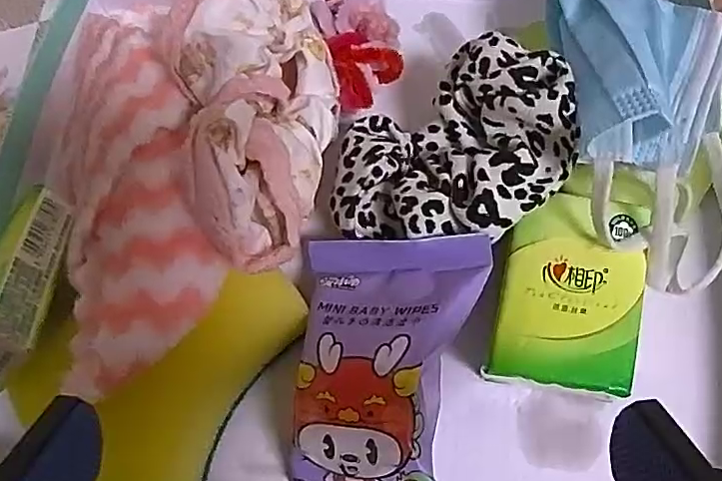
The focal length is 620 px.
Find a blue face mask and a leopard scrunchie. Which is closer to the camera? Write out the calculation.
Blue face mask: pixel (639, 67), depth ≈ 16.7 cm
Leopard scrunchie: pixel (467, 138), depth ≈ 20.1 cm
Comparison: 16.7 < 20.1
Closer to the camera: blue face mask
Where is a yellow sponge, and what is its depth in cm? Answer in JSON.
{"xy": [181, 395], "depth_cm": 17.3}
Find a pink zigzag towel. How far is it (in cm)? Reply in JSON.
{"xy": [128, 217], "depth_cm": 17.2}
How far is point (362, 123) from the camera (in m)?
0.208
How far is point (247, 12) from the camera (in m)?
0.178
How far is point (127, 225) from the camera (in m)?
0.172
